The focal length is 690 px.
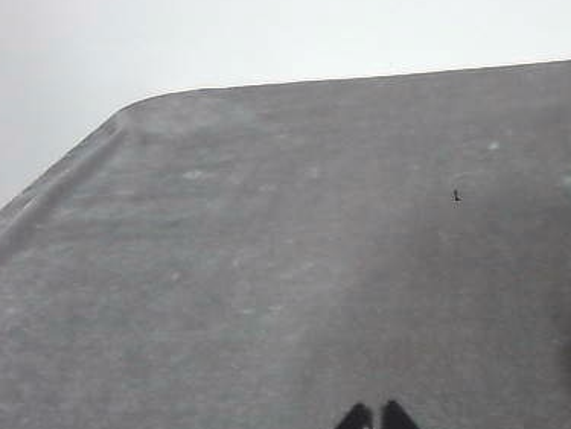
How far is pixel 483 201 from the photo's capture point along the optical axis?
0.46 metres

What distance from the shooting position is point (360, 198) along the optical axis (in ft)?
1.63

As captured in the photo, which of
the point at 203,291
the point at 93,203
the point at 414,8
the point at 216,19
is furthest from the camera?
the point at 216,19

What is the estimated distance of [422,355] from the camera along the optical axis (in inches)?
12.97

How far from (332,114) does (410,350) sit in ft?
1.23

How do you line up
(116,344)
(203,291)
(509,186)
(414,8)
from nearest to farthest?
(116,344) < (203,291) < (509,186) < (414,8)

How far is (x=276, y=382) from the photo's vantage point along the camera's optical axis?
333mm

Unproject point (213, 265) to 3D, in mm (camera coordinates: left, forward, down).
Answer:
(45, 445, 32)

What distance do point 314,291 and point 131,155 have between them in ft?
1.04

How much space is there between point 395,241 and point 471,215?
57mm

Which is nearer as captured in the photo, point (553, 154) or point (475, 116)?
point (553, 154)

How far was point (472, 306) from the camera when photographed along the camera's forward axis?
0.36 metres

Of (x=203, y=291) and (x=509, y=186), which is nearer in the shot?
(x=203, y=291)

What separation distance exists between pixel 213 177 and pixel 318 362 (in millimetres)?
267

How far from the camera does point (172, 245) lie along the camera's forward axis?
1.570 feet

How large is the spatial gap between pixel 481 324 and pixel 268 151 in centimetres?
31.4

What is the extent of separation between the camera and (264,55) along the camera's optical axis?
0.75m

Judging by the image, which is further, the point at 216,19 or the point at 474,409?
the point at 216,19

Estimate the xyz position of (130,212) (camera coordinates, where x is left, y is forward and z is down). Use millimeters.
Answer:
(114, 540, -1)

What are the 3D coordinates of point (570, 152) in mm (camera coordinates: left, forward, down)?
(-214, 504, -48)

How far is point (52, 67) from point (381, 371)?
0.60 meters

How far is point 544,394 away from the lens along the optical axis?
0.29 metres

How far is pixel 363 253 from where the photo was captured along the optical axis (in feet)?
1.40
